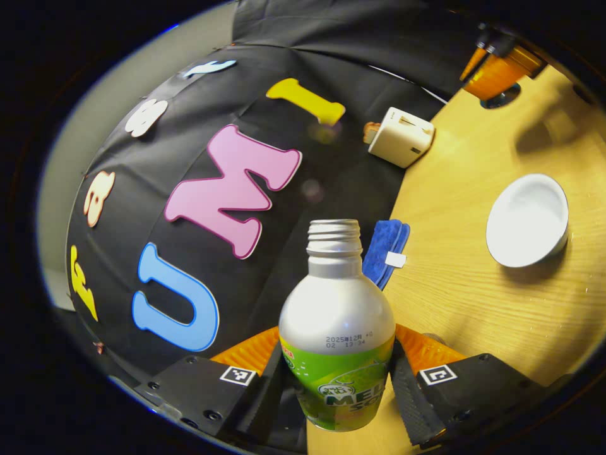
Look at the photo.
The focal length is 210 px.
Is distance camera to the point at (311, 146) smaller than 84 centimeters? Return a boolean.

True

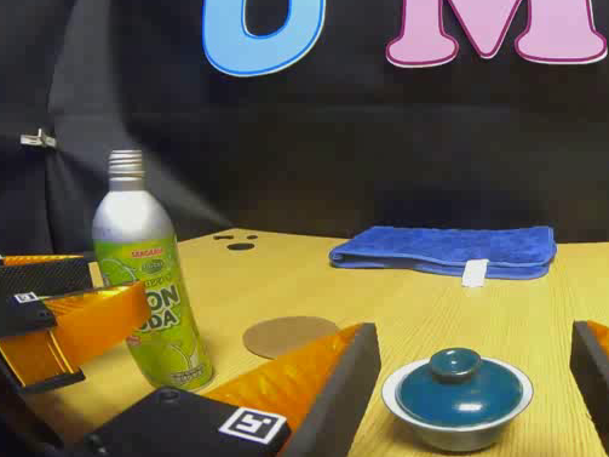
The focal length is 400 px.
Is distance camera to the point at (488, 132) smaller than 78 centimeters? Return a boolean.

True

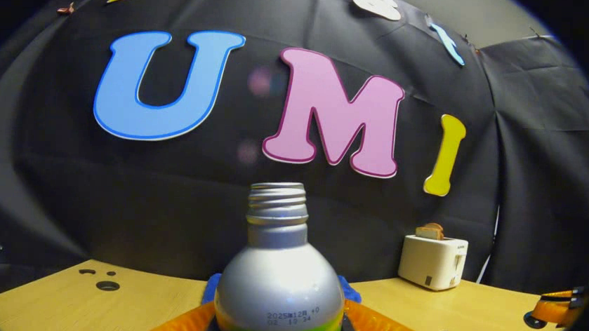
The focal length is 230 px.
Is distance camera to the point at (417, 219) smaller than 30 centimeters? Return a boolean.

False

